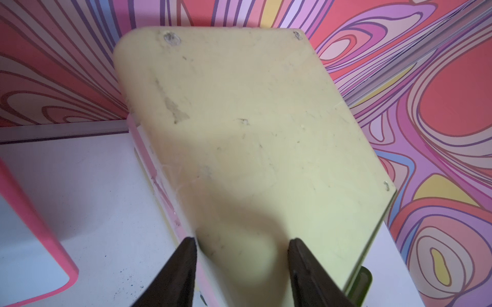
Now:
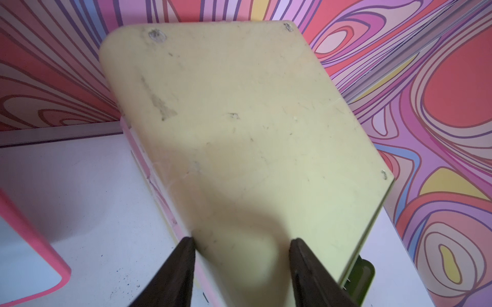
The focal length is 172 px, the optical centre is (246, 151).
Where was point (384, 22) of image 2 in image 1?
[386, 33]
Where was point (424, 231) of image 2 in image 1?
[417, 234]
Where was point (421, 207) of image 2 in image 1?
[415, 211]
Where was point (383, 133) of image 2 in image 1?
[380, 139]
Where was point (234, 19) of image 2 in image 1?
[244, 25]
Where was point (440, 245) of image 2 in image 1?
[432, 249]
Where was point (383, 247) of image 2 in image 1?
[378, 249]
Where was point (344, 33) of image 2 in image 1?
[347, 41]
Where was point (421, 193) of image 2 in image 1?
[415, 197]
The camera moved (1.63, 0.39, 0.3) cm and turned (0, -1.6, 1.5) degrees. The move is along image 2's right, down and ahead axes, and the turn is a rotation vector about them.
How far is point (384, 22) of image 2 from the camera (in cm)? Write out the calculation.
Match in image 1: (386, 33)
Lens distortion: small, but non-square pixels can throw off triangulation
Estimated depth ≈ 35.8 cm
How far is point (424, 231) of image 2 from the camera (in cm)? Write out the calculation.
Match in image 1: (417, 234)
Lens distortion: small
Corrected for the turn = (417, 234) rotated by (0, 1.6, -1.5) degrees = (429, 232)
Parallax in x = 429 - 424 = 5 px, too small to triangulate
Estimated depth ≈ 48.8 cm
